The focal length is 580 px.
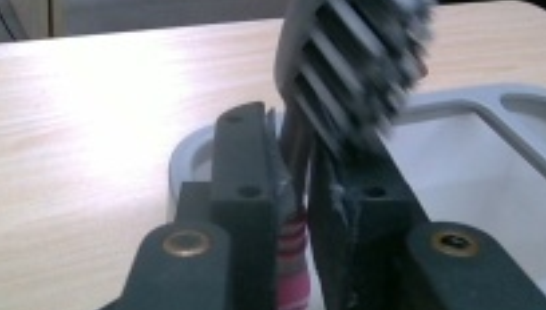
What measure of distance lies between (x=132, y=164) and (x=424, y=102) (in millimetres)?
172

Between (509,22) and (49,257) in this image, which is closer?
(49,257)

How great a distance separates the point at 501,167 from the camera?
207mm

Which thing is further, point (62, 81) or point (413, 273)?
point (62, 81)

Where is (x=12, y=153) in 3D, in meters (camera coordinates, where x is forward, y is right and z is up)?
(0.298, -0.138, 0.001)

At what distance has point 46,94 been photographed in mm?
343

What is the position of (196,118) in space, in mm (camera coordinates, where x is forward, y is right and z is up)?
(352, -47, 22)

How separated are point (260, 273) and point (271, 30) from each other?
0.395 m

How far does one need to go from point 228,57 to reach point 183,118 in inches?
3.36

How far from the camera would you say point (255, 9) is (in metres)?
1.885

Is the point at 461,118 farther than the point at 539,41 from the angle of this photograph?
No

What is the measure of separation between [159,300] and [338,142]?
3.9 centimetres

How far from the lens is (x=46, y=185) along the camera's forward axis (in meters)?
0.285

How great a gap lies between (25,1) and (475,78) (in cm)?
124.0

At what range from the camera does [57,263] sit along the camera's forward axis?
9.91 inches

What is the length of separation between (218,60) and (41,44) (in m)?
0.123

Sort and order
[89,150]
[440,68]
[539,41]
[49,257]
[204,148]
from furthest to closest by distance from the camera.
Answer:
[539,41] → [440,68] → [89,150] → [49,257] → [204,148]

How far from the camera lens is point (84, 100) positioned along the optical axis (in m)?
0.345

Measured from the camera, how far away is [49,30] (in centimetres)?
144.5

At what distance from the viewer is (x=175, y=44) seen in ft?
1.373

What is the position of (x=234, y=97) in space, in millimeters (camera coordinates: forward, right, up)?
(377, -26, 38)

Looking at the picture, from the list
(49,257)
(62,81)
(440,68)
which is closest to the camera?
(49,257)

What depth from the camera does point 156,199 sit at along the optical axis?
0.961 feet
